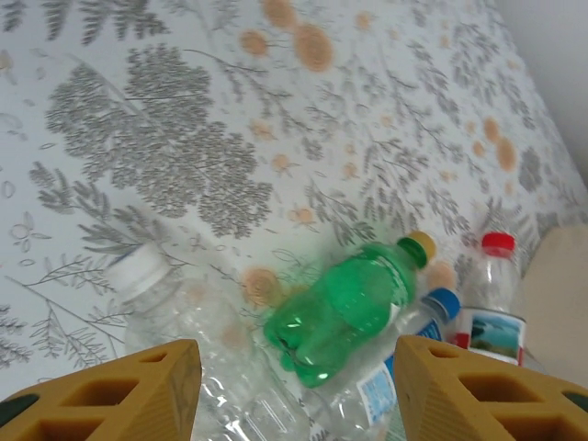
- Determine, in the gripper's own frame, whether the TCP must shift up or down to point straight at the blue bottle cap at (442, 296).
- Down
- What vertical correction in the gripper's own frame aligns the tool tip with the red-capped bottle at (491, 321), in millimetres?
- Down by 160 millimetres
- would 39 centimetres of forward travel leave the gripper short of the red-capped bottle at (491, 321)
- No
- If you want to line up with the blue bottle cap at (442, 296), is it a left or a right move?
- Right
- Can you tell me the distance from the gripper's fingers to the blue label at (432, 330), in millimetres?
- 230 millimetres
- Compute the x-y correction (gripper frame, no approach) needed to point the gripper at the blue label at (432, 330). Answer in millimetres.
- Right by 110 millimetres; down by 130 millimetres
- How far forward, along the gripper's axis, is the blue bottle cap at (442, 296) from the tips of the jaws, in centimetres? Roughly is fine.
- 20 centimetres
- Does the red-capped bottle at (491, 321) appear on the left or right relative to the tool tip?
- Right
